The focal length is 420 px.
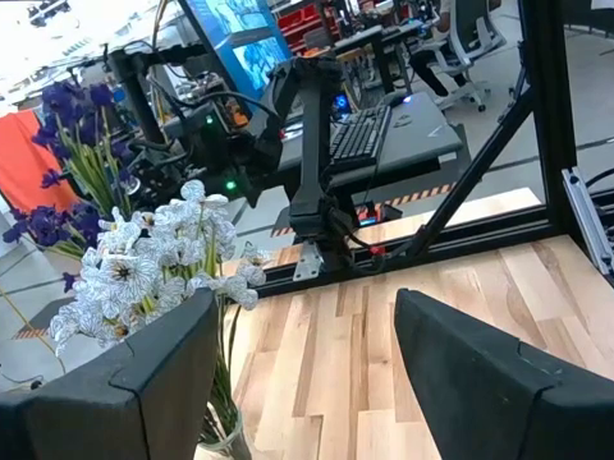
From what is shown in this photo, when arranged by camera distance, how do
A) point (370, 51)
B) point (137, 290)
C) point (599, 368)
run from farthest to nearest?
point (370, 51)
point (599, 368)
point (137, 290)

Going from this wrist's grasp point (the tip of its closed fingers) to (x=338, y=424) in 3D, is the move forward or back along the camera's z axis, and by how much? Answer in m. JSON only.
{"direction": "forward", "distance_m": 0.382}

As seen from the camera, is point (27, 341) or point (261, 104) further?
point (27, 341)

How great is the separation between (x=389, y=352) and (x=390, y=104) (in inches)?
41.11

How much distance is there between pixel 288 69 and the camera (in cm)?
65.9

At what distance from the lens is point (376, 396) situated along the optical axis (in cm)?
51.0

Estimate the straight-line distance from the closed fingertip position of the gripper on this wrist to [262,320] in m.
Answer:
0.639

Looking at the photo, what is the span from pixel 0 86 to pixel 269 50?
508.3 cm

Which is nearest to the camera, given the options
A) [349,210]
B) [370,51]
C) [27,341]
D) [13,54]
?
[349,210]

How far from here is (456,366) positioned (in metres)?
0.080

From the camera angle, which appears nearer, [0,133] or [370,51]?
[370,51]

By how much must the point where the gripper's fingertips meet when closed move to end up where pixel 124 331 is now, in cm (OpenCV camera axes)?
(-13.0, 5.2, 17.4)

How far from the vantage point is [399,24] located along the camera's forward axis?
12.069ft

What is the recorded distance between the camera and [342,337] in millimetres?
623

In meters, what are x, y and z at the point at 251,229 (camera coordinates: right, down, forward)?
(-0.447, -0.005, 3.280)

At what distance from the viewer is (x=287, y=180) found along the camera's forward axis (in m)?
1.043

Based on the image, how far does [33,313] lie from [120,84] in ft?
10.149

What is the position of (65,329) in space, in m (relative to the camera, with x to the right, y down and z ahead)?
(-0.163, 0.067, 0.265)

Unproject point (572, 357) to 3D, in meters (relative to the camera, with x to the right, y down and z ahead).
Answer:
(0.289, 0.139, 0.475)

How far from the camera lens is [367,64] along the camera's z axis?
12.021ft

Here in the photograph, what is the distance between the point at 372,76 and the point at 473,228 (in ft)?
10.753

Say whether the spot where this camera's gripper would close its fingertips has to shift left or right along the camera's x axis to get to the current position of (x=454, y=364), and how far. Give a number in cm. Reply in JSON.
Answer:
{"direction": "right", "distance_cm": 2.7}

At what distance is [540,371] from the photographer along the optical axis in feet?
0.219

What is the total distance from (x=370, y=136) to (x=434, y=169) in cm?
22.6

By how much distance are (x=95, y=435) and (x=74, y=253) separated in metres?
0.595

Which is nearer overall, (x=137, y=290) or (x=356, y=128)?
(x=137, y=290)

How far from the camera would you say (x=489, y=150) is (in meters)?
0.617
